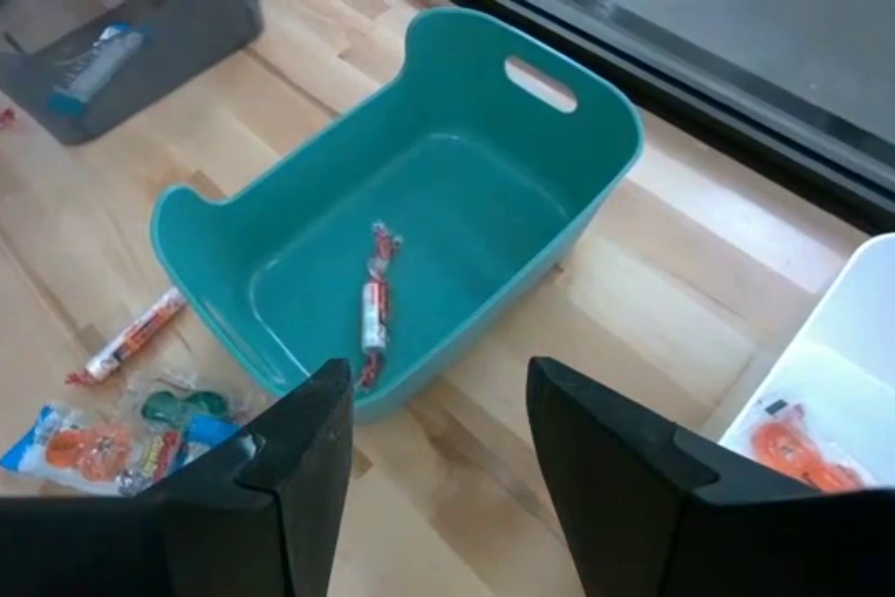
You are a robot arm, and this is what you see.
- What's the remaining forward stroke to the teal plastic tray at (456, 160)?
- The remaining forward travel before the fingers are even with the teal plastic tray is 24.3 cm.
